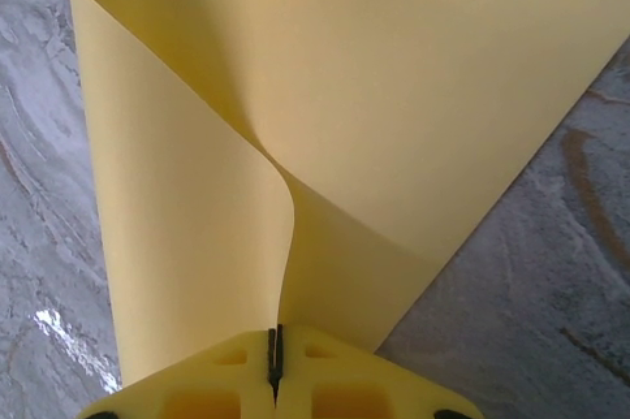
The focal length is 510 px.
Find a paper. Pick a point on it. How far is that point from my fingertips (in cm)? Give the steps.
Where the fingertips would meet: pixel (275, 355), depth ≈ 9.3 cm
Paper: pixel (329, 94), depth ≈ 8.9 cm
Forward = object depth − fingertip depth = 8.9 − 9.3 = -0.4 cm
Right of the fingertips ≈ 0.9 cm
Down from the fingertips ≈ -4.7 cm
Total distance = √(forward² + right² + down²) = √((-0.4)² + 0.9² + (-4.7)²) = 4.8 cm
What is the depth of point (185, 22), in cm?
10.1
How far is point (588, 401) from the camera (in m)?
0.07
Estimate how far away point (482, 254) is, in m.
0.08
